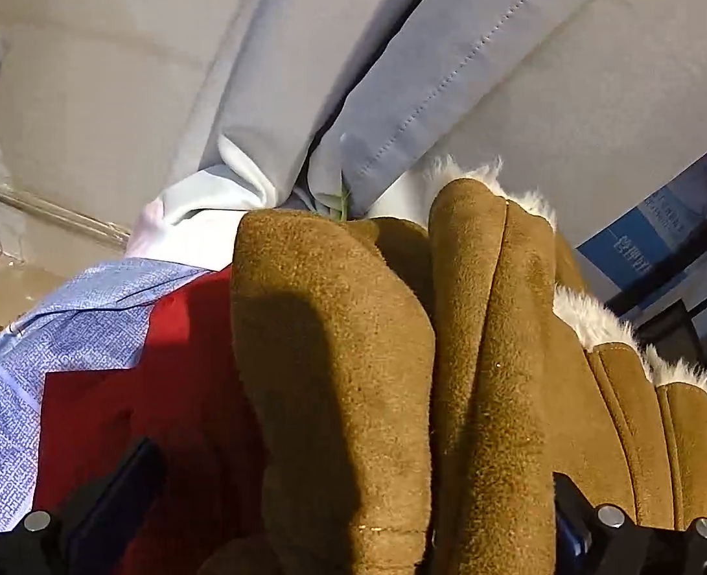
Question: Distance of the surface at 501,102 relative to the surface at 618,67? Use centimeters. Just the number.
Answer: 10.3

Question: Which one is farther, camera-wise: the surface at 474,67 or the surface at 345,188?
Answer: surface at 345,188

Question: Tell me how far into the scene the surface at 244,111 sits, measured from the camera. Use centimeters. Just the number.
Answer: 37.8

